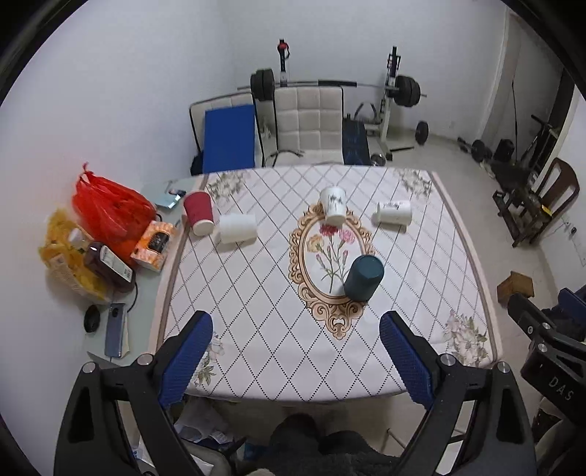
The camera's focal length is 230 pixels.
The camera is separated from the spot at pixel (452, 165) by 75.7 inches.
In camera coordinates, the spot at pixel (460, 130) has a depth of 78.6 inches.
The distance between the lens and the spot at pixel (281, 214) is 24.6 inches.
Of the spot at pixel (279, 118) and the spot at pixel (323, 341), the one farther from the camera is the spot at pixel (279, 118).
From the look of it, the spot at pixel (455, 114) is 72.1 inches from the camera.
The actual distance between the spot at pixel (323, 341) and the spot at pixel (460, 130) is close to 122.3 inches.
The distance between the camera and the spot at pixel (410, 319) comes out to 17.3 inches.
